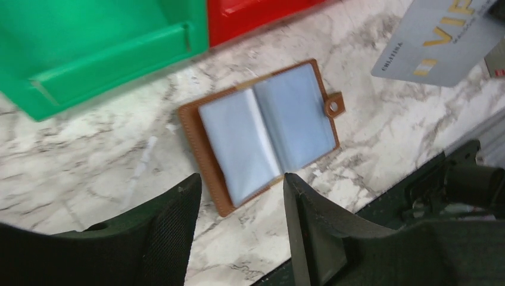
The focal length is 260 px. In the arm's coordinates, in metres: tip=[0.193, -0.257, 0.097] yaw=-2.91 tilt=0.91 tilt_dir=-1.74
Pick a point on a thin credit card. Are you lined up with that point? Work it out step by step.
Thin credit card: pixel (448, 34)
Going straight down, the gripper lands at: (204, 163)
Error right in the picture ≈ 0.087 m
Error up in the picture ≈ 0.076 m
Picture right, in the arm's axes = (cos(yaw), sin(yaw)) = (cos(-2.91), sin(-2.91)) = (-0.973, -0.230)
Picture up, in the arm's axes = (-sin(yaw), cos(yaw)) = (0.230, -0.973)
Move = error right · picture right + error up · picture up = 0.087 · (-0.973, -0.230) + 0.076 · (0.230, -0.973) = (-0.067, -0.094) m
New position = tip + move = (0.193, -0.257) + (-0.067, -0.094) = (0.126, -0.351) m
Length of the move = √((-0.067)² + (-0.094)²) = 0.115 m
Lined up (within 0.02 m)? 0.115 ≥ 0.02, so no
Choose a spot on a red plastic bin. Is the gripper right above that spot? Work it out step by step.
Red plastic bin: pixel (237, 16)
Going straight down, the gripper lands at: (204, 163)
Error right in the picture ≈ 0.016 m
Error up in the picture ≈ 0.110 m
Picture right, in the arm's axes = (cos(yaw), sin(yaw)) = (cos(-2.91), sin(-2.91)) = (-0.973, -0.230)
Picture up, in the arm's axes = (-sin(yaw), cos(yaw)) = (0.230, -0.973)
Move = error right · picture right + error up · picture up = 0.016 · (-0.973, -0.230) + 0.110 · (0.230, -0.973) = (0.010, -0.111) m
New position = tip + move = (0.193, -0.257) + (0.010, -0.111) = (0.203, -0.368) m
Length of the move = √(0.010² + (-0.111)²) = 0.111 m
Lined up (within 0.02 m)? 0.111 ≥ 0.02, so no
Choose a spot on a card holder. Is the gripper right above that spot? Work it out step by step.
Card holder: pixel (258, 126)
Going straight down, the gripper lands at: (204, 163)
Error right in the picture ≈ 0.052 m
Error up in the picture ≈ 0.031 m
Picture right, in the arm's axes = (cos(yaw), sin(yaw)) = (cos(-2.91), sin(-2.91)) = (-0.973, -0.230)
Picture up, in the arm's axes = (-sin(yaw), cos(yaw)) = (0.230, -0.973)
Move = error right · picture right + error up · picture up = 0.052 · (-0.973, -0.230) + 0.031 · (0.230, -0.973) = (-0.043, -0.042) m
New position = tip + move = (0.193, -0.257) + (-0.043, -0.042) = (0.150, -0.299) m
Length of the move = √((-0.043)² + (-0.042)²) = 0.060 m
Lined up (within 0.02 m)? 0.060 ≥ 0.02, so no
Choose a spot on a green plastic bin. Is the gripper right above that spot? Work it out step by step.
Green plastic bin: pixel (83, 44)
Going straight down, the gripper lands at: (204, 163)
Error right in the picture ≈ -0.084 m
Error up in the picture ≈ 0.088 m
Picture right, in the arm's axes = (cos(yaw), sin(yaw)) = (cos(-2.91), sin(-2.91)) = (-0.973, -0.230)
Picture up, in the arm's axes = (-sin(yaw), cos(yaw)) = (0.230, -0.973)
Move = error right · picture right + error up · picture up = -0.084 · (-0.973, -0.230) + 0.088 · (0.230, -0.973) = (0.102, -0.066) m
New position = tip + move = (0.193, -0.257) + (0.102, -0.066) = (0.295, -0.323) m
Length of the move = √(0.102² + (-0.066)²) = 0.121 m
Lined up (within 0.02 m)? 0.121 ≥ 0.02, so no
